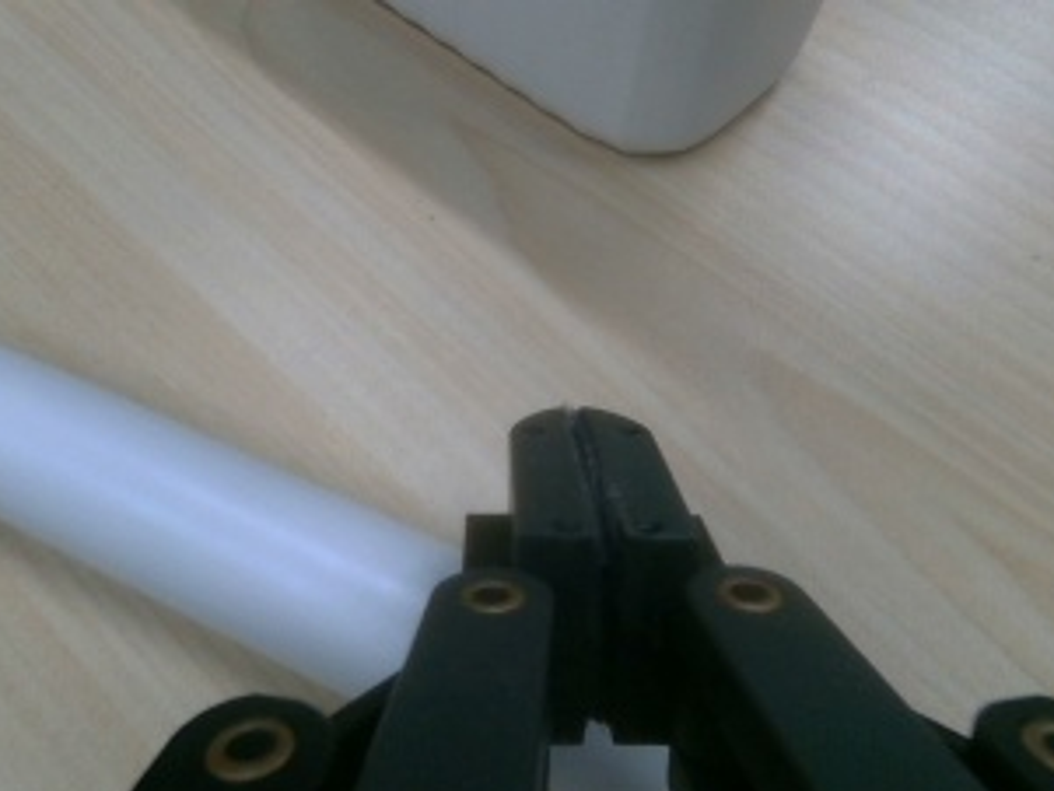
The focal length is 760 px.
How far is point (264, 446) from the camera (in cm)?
13.8
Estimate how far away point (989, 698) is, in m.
0.12
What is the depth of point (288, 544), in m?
0.11
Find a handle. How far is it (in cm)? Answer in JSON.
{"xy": [117, 491], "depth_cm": 11.7}
